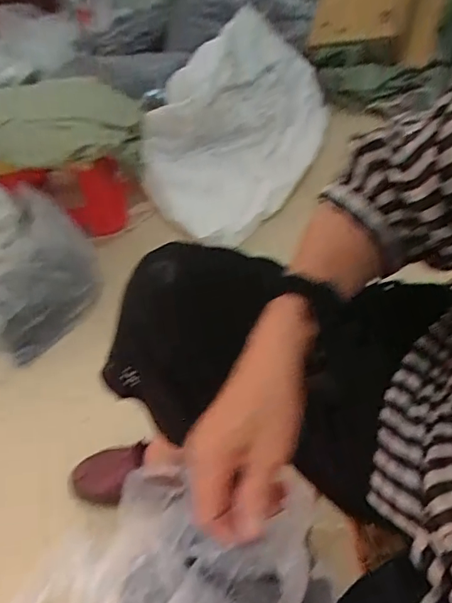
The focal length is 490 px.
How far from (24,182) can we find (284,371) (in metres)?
0.999

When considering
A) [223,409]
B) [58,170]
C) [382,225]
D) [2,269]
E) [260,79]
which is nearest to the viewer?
[223,409]

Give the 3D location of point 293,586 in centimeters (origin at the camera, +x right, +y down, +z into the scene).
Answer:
(7.4, 31.1, 52.9)

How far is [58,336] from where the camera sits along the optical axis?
108.6cm

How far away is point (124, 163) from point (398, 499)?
1.034 meters

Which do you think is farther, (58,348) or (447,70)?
(447,70)

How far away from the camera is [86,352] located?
1.133 meters

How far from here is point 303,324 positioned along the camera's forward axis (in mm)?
340

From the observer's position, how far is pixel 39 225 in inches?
43.25

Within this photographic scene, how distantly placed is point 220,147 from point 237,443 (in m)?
1.229

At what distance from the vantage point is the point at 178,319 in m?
0.573

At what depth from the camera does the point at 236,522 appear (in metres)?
0.311

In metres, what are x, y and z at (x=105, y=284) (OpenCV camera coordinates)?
(-0.327, -0.045, 1.323)

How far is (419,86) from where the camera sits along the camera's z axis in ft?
5.096

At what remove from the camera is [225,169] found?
1422 mm

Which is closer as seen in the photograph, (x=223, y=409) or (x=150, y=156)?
(x=223, y=409)

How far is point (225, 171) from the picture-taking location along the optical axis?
142.2 cm

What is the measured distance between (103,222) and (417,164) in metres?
1.176

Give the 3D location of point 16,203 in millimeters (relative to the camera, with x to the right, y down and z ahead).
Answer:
(-460, -214, 1067)

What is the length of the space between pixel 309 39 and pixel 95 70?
73.4 centimetres

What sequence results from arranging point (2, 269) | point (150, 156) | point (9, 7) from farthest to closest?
point (9, 7) → point (150, 156) → point (2, 269)

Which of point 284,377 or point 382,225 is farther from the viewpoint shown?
point 382,225

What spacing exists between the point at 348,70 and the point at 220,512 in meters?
1.515
